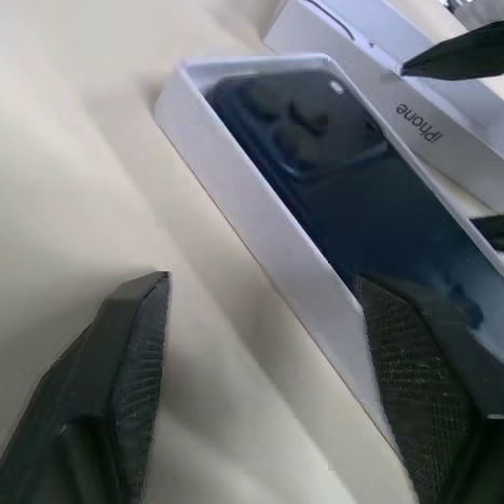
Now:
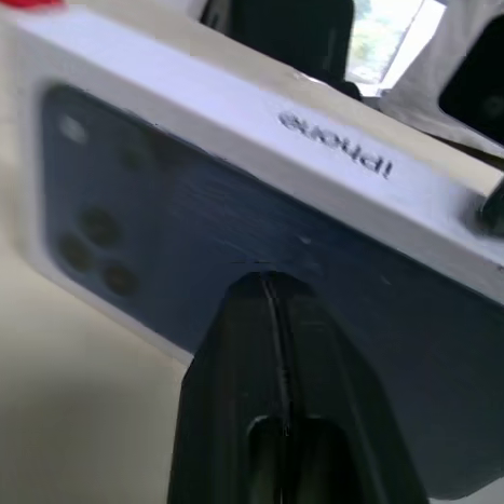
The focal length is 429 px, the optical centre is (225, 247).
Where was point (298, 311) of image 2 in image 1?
on the gripper
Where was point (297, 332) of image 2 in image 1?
on the gripper
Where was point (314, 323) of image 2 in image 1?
on the gripper
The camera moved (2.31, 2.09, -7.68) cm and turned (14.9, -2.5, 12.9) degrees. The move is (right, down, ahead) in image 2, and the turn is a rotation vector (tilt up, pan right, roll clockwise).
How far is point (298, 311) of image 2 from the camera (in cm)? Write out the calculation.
Match in image 1: it moves with the camera, so can't triangulate
Estimated depth ≈ 7.4 cm
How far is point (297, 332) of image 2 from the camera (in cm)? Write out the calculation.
Match in image 1: it moves with the camera, so can't triangulate
Estimated depth ≈ 6.8 cm
